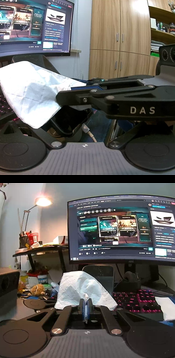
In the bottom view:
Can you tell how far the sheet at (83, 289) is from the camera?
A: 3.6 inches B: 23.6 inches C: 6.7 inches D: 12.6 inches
C: 6.7 inches

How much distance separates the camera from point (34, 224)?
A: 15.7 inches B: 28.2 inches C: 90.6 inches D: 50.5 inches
B: 28.2 inches

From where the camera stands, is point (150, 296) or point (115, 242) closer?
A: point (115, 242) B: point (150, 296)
B: point (150, 296)

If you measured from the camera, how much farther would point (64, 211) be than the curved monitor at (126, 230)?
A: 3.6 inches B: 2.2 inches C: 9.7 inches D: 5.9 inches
C: 9.7 inches

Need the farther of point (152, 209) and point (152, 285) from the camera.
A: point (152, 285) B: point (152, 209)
A: point (152, 285)

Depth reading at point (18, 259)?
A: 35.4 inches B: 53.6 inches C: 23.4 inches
C: 23.4 inches

